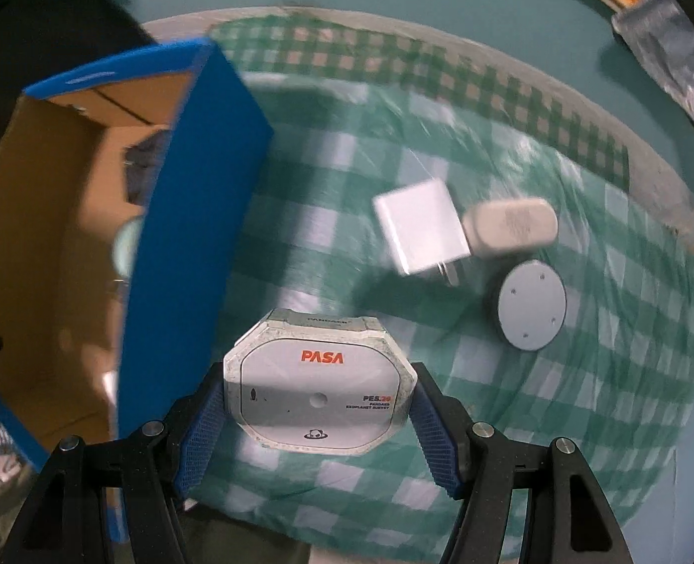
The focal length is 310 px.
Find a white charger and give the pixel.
(422, 232)
